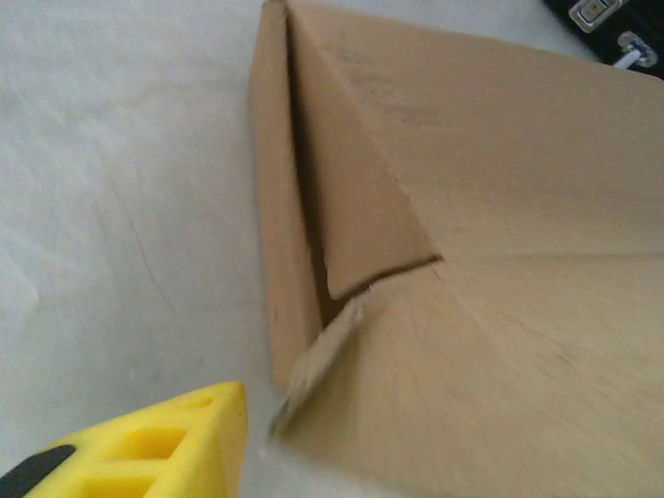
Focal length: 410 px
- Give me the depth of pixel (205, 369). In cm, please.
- 16.5 cm.
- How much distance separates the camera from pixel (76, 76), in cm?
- 18.9 cm.
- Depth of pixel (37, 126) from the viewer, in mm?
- 175 mm.
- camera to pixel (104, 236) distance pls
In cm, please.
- 16.9 cm.
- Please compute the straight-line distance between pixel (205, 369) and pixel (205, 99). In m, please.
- 0.134 m.
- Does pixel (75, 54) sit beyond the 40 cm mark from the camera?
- No.
